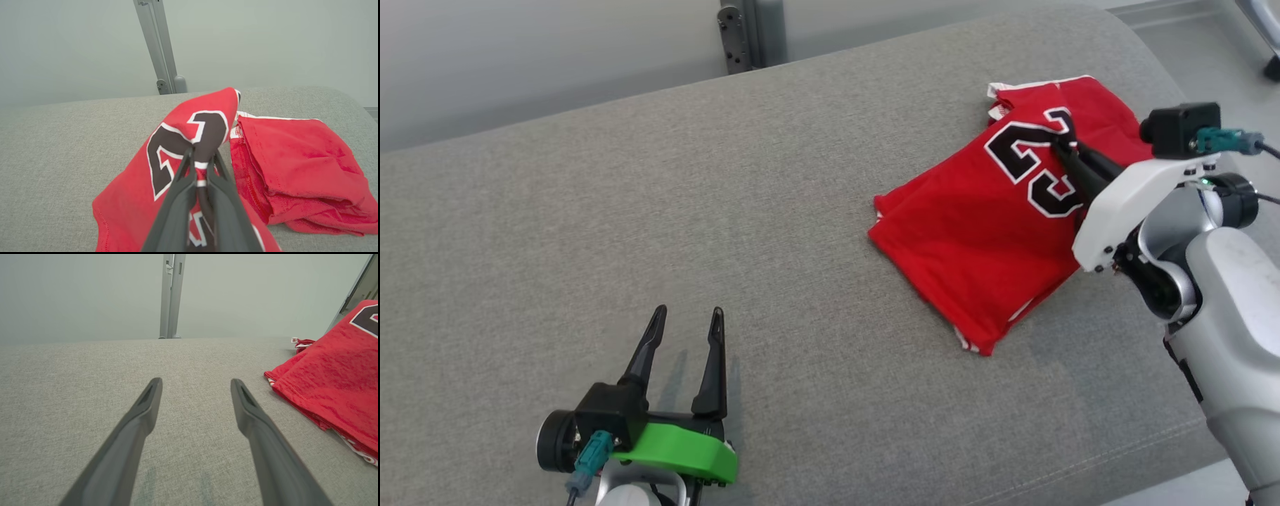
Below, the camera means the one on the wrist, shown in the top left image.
- the shirt located at column 305, row 154 real width (inches): 5.9
- the shirt located at column 305, row 154 z distance from camera (inches): 9.2
